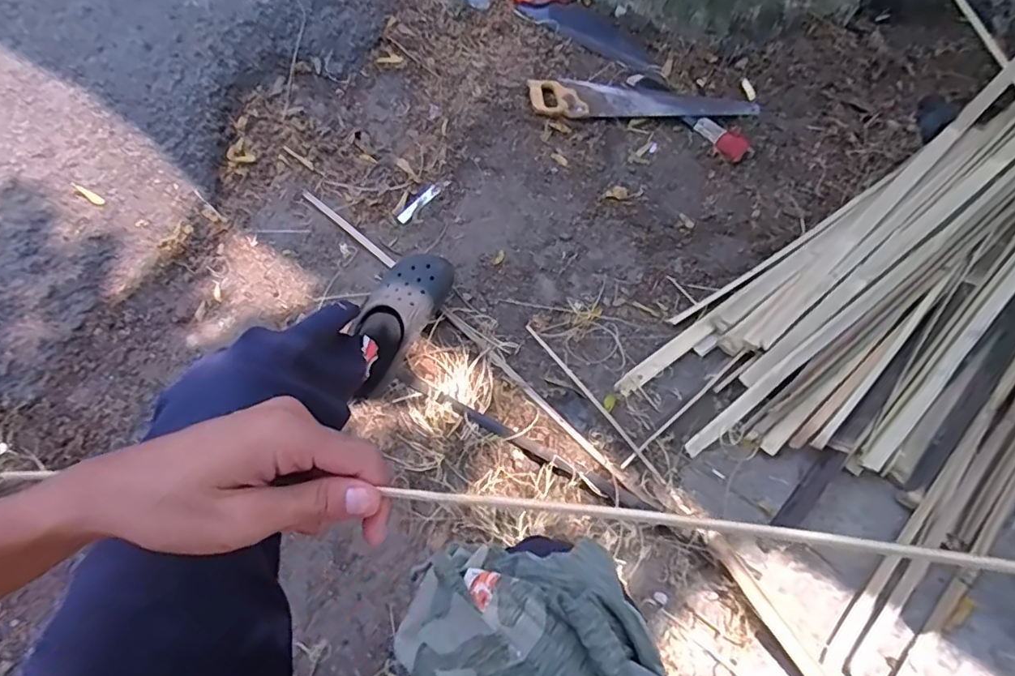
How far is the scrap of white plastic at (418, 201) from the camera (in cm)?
119.8
